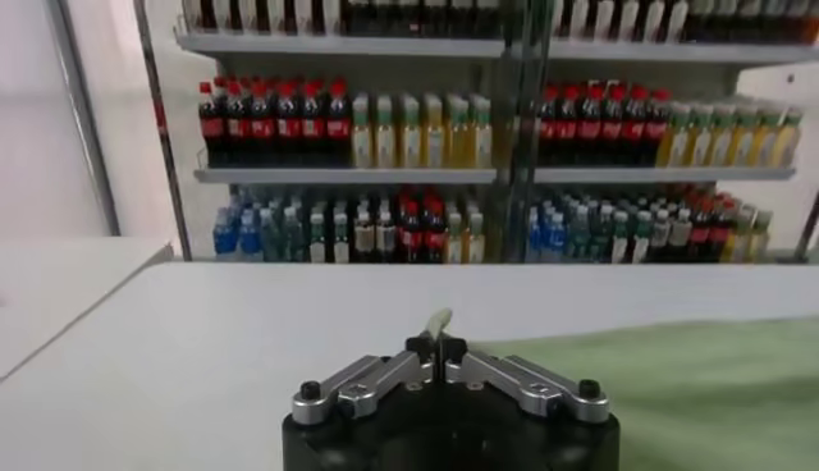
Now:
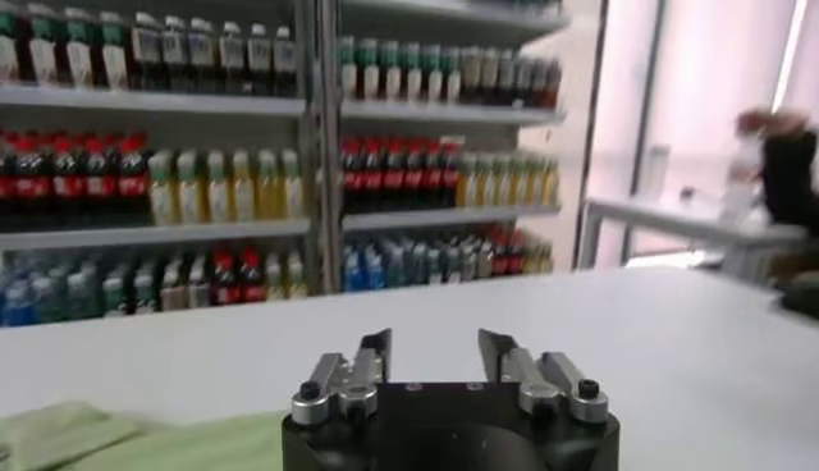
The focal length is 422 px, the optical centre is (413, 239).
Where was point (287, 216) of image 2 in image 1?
[474, 165]
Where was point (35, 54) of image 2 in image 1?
[270, 5]
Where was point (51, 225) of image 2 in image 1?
[274, 163]
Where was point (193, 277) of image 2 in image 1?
[382, 218]
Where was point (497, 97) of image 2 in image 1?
[734, 31]
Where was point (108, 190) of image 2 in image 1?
[318, 131]
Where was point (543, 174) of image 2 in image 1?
[776, 129]
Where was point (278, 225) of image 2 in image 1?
[465, 174]
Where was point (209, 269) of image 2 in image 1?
[395, 212]
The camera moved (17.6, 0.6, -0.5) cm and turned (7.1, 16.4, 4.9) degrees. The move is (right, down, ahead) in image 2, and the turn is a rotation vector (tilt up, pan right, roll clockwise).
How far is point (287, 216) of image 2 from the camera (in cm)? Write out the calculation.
Same point in image 1: (474, 165)
Lens distortion: small
Corrected for the turn = (474, 165) rotated by (-7.1, -16.4, -4.9) degrees = (348, 219)
Parallax in x = 348 − 287 = 61 px
Pixels from centre = 348 − 413 = -65 px
Depth = (focal length × move right − pixels from centre × move ahead) / parallax = (422 × 17.6 − (-65) × (-0.5)) / 61 = (7427.2 − 32.5) / 61 = 7394.7 / 61 = 121.2 cm
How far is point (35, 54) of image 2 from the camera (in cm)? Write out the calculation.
Same point in image 1: (270, 5)
Lens distortion: small
Corrected for the turn = (270, 5) rotated by (-7.1, -16.4, -4.9) degrees = (111, 58)
Parallax in x = 111 − 35 = 76 px
Pixels from centre = 111 − 413 = -302 px
Depth = (focal length × move right − pixels from centre × move ahead) / parallax = (422 × 17.6 − (-302) × (-0.5)) / 76 = (7427.2 − 151) / 76 = 7276.2 / 76 = 95.7 cm
